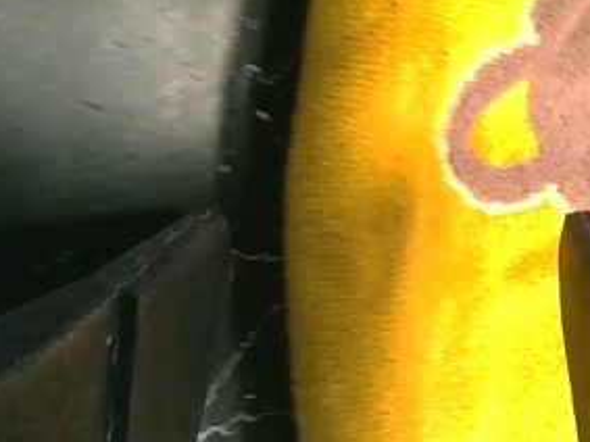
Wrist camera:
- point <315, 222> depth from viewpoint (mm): 152
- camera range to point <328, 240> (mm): 152
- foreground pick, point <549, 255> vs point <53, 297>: point <53, 297>
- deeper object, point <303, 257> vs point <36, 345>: point <303, 257>
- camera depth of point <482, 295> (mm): 177
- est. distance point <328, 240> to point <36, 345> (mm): 66
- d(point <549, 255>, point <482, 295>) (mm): 21
